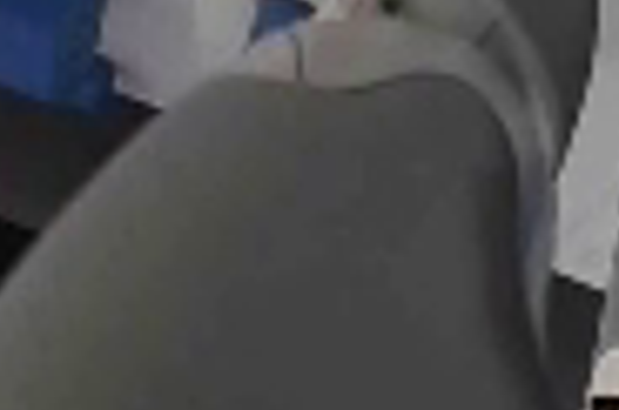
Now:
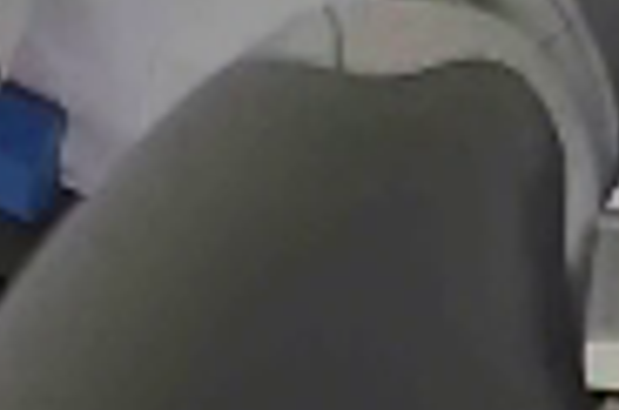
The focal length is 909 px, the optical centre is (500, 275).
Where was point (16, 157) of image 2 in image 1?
[34, 21]
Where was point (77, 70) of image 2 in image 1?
out of view
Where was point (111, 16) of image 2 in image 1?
out of view
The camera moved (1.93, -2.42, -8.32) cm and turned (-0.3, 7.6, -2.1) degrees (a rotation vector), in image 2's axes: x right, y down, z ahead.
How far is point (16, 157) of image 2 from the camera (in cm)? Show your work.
Same point in image 1: (34, 21)
Lens distortion: too large to triangulate
Depth ≈ 26.2 cm
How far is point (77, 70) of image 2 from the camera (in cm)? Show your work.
Same point in image 1: out of view, so can't triangulate
Depth ≈ 24.9 cm
